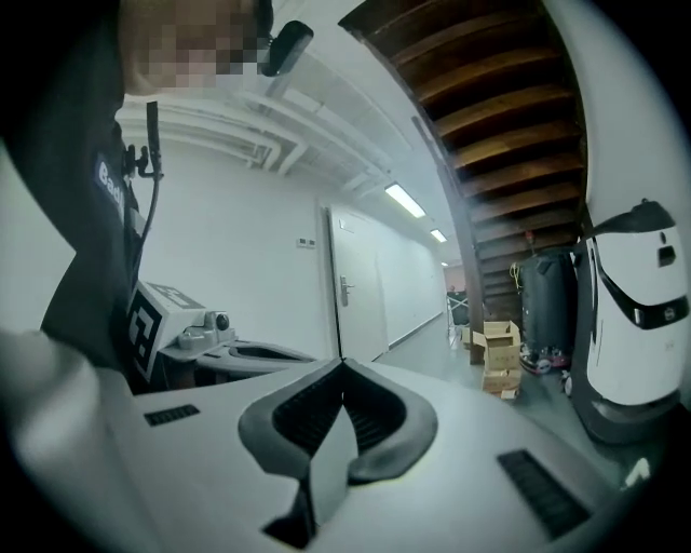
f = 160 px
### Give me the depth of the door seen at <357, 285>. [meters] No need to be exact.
2.04 m

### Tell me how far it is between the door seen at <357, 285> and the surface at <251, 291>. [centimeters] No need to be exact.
124 cm

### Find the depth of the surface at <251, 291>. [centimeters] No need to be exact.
124 cm

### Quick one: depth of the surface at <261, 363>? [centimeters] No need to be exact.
11 cm

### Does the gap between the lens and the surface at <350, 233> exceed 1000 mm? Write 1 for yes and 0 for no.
1

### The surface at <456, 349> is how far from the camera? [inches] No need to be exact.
78 in

